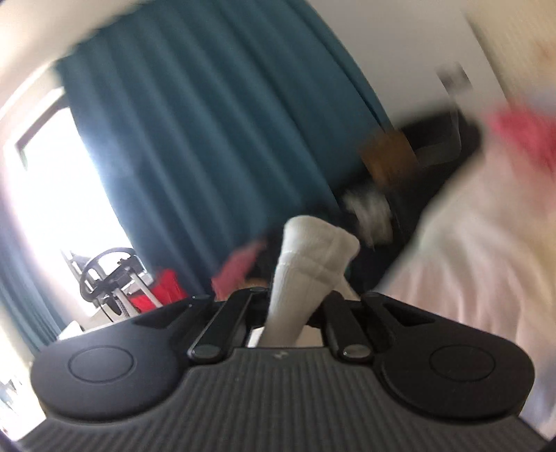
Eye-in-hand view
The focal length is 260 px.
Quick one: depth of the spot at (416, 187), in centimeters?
Roughly 86.7 cm from the viewpoint.

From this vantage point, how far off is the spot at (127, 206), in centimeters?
127.2 cm from the camera.

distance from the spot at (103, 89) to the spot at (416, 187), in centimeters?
roughly 177.0 cm

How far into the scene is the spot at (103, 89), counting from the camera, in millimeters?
1164 mm from the camera.

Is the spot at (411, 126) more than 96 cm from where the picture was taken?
Yes

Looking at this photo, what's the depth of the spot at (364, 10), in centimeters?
Approximately 110.3 cm.

